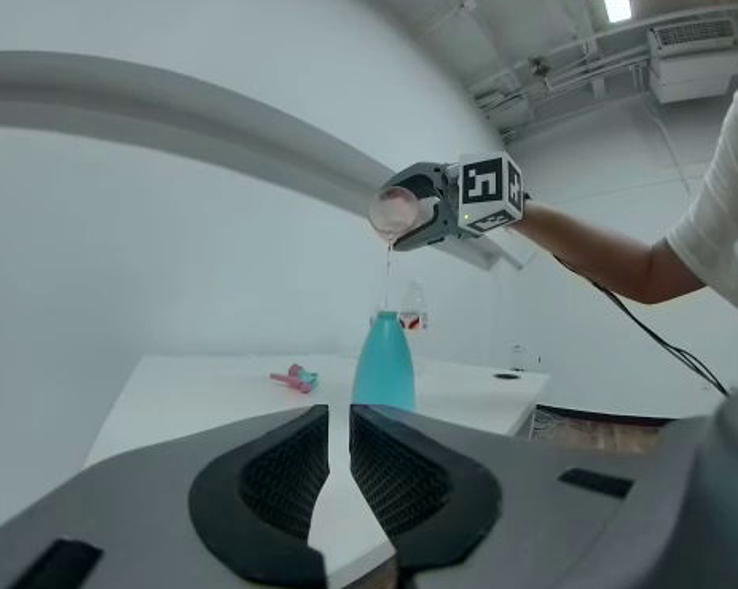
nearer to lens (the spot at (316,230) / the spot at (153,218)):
spot at (153,218)
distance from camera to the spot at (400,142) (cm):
95.0
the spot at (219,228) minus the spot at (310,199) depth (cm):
-21.4
